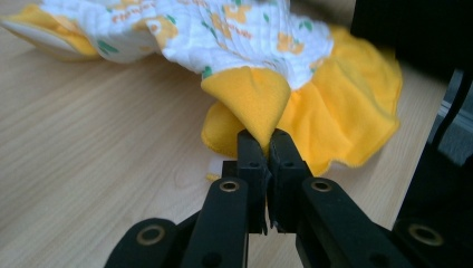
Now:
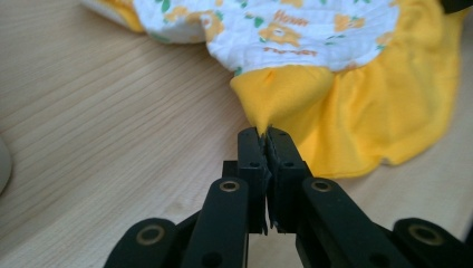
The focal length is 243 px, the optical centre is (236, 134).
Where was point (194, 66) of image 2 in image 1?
[142, 86]
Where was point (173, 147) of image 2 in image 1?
[122, 165]
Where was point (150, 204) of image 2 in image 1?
[99, 222]
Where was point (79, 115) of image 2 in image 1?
[26, 143]
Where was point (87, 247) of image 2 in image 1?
out of view
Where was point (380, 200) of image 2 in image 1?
hidden
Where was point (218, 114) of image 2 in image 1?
[165, 129]
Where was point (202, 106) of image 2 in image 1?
[150, 123]
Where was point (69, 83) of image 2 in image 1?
[15, 113]
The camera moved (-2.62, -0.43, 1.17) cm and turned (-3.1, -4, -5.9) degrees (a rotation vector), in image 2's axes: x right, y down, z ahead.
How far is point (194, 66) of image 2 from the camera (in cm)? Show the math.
In image 1: (142, 86)
Lens distortion: small
Corrected for the turn = (142, 86) rotated by (3.1, 4, 5.9) degrees = (166, 65)
Shift in x = 166 - 194 = -28 px
Pixels from centre = 166 - 236 = -70 px
Depth = (focal length * move right - pixels from centre * move ahead) / shift = (243 * (-2.62) - (-70) * 1.17) / (-28) = (-636.66 - (-81.9)) / (-28) = -554.76 / (-28) = 19.8 cm
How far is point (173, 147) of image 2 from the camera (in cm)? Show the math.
In image 1: (122, 165)
Lens distortion: small
Corrected for the turn = (122, 165) rotated by (3.1, 4, 5.9) degrees = (141, 140)
Shift in x = 141 - 173 = -32 px
Pixels from centre = 141 - 236 = -95 px
Depth = (focal length * move right - pixels from centre * move ahead) / shift = (243 * (-2.62) - (-95) * 1.17) / (-32) = (-636.66 - (-111.15)) / (-32) = -525.51 / (-32) = 16.4 cm
